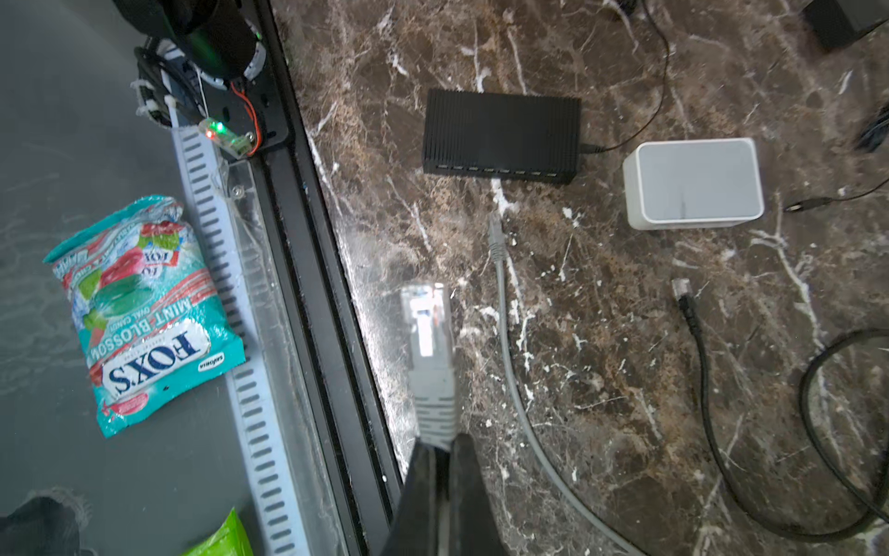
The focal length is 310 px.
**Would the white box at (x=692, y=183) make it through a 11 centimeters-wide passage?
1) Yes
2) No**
1)

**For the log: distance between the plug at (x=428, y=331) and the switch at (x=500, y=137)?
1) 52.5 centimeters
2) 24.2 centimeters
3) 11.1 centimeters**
2)

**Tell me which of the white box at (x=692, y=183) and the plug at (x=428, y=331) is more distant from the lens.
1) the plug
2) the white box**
2)

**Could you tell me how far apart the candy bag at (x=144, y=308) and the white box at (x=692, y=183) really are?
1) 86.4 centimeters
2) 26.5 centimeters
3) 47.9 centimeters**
3)

